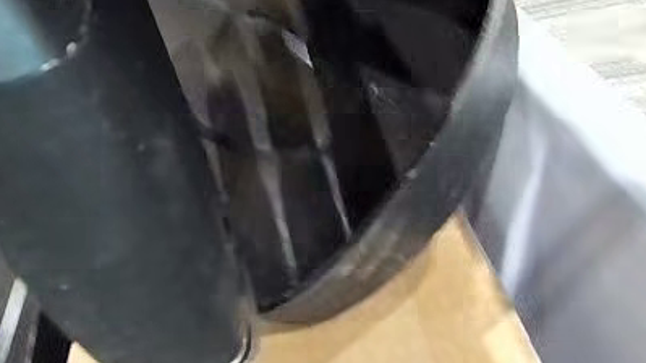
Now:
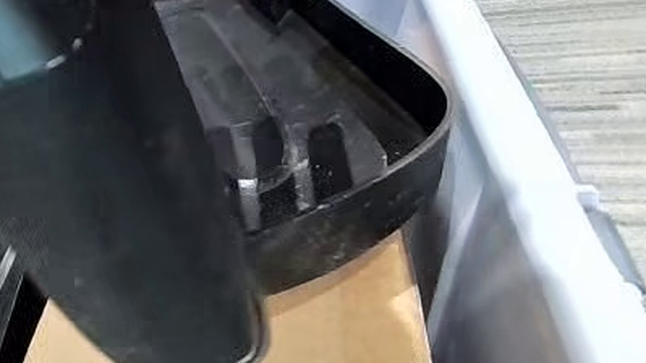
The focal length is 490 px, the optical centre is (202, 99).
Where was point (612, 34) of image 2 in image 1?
[571, 28]
